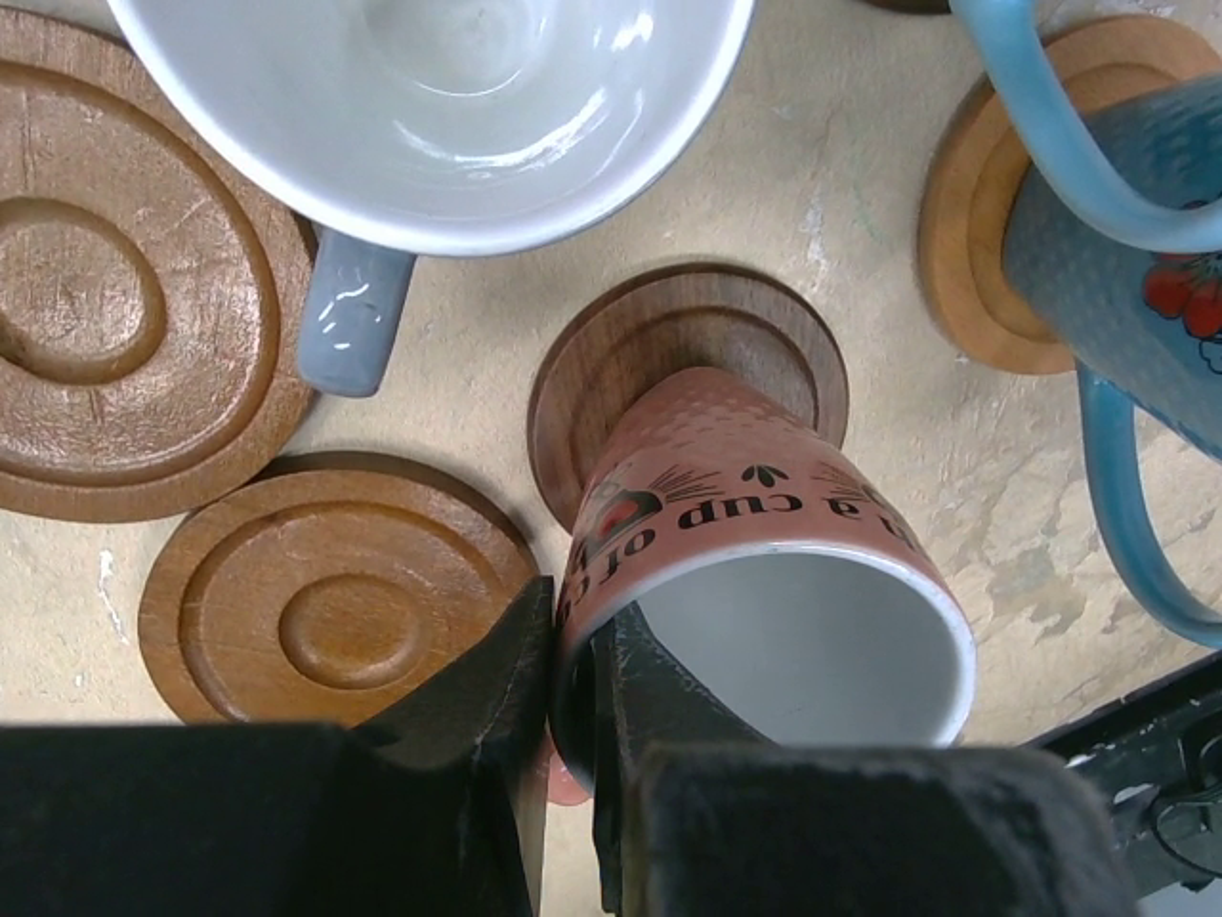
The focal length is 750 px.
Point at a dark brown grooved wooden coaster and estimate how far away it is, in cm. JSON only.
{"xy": [329, 587], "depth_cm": 20.4}
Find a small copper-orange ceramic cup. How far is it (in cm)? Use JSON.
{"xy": [770, 568], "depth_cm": 16.7}
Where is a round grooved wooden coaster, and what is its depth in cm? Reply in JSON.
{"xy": [1117, 58], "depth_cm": 18.0}
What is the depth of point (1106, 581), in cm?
26.6
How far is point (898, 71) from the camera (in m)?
0.177
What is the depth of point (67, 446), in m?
0.173
